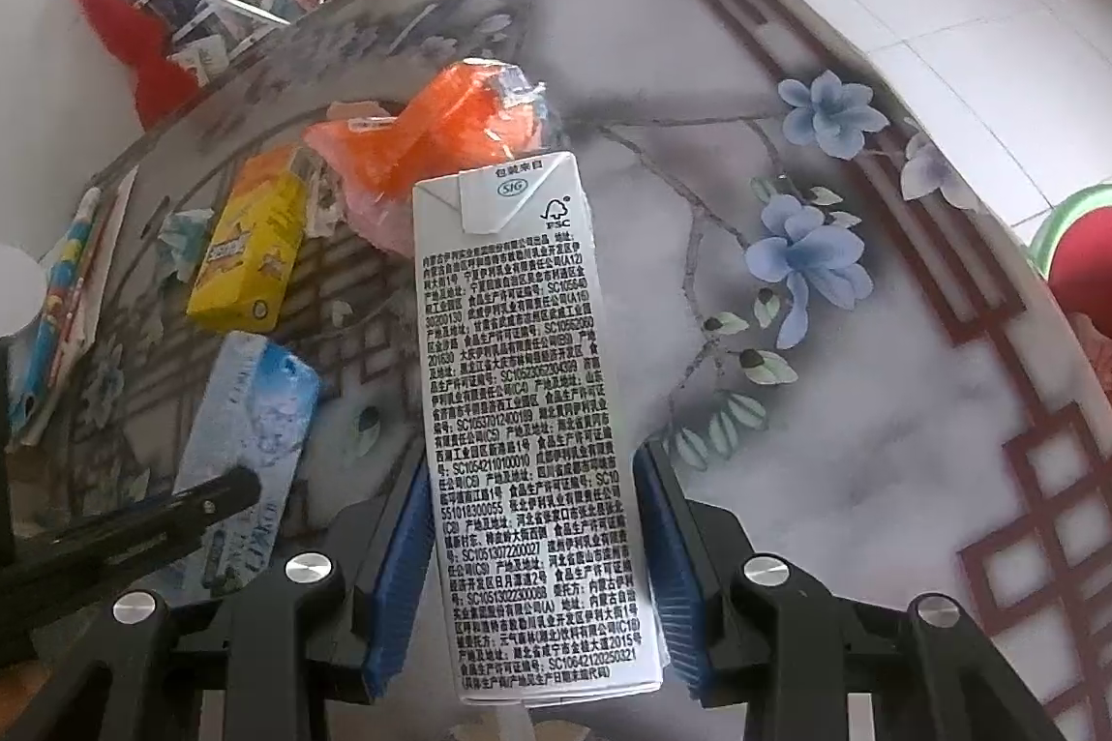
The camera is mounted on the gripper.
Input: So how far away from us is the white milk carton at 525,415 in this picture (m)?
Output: ~0.110 m
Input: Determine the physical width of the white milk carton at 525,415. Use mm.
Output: ~35 mm
